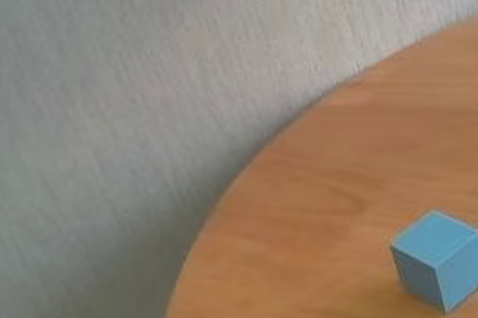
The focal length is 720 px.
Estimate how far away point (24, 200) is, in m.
0.520
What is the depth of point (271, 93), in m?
0.554
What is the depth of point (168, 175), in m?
0.552
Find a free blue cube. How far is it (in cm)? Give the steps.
Position in the image: (442, 260)
Edge pixels: (406, 288), (476, 230)
Size in pixels = sqrt((476 - 406)**2 + (288 - 230)**2) = 91 px
Real size ~ 4.4 cm
Depth = focal length * real size / size in pixels = 720 * 4.4 / 91 = 34.8 cm
